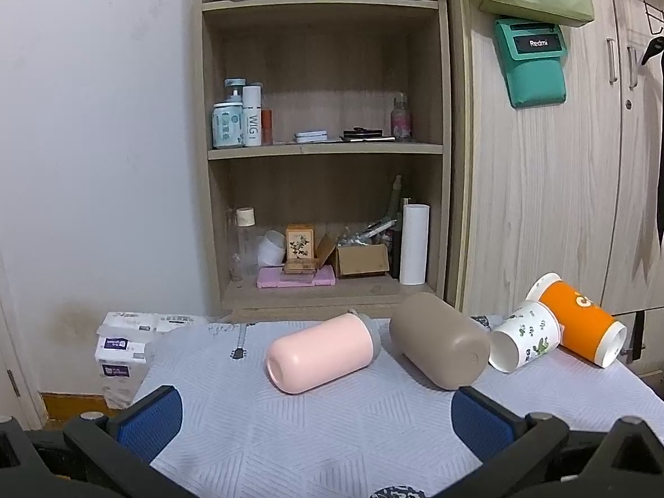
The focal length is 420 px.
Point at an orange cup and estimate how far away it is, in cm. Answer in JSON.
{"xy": [594, 333], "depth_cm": 42.9}
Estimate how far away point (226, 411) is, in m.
0.40
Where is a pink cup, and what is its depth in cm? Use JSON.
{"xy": [327, 351], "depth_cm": 42.3}
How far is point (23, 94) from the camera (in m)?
0.96
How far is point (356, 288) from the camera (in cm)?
92.7
